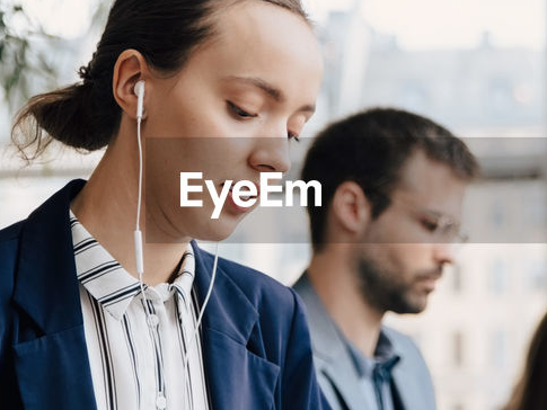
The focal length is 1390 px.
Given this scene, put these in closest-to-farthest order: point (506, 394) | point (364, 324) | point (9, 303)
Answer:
point (9, 303) → point (364, 324) → point (506, 394)

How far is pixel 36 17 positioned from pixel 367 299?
260 centimetres

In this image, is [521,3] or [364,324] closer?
[364,324]

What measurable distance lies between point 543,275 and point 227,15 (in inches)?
165

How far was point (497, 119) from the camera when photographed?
18.4 ft

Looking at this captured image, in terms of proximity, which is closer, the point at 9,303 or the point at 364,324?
the point at 9,303

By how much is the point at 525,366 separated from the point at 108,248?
2.89 metres

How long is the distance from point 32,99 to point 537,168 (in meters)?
4.12

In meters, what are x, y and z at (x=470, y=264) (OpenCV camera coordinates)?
(0.79, 0.24, 5.54)

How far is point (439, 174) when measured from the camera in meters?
2.56

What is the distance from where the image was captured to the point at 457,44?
5625mm

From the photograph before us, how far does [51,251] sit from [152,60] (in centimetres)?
22

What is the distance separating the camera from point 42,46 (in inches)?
211

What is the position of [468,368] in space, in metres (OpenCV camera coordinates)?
(0.78, 0.66, 5.54)

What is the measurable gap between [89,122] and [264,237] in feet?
13.8

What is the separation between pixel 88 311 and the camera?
1.41m

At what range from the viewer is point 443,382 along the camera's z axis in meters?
5.55

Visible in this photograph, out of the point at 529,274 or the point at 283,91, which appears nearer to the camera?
the point at 283,91

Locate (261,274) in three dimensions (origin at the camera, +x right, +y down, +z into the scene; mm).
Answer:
(-14, 79, 1585)

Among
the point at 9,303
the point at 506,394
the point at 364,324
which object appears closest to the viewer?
the point at 9,303

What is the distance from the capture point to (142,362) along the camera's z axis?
141 cm

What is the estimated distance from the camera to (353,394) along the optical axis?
2332mm

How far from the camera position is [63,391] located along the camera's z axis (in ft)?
4.35
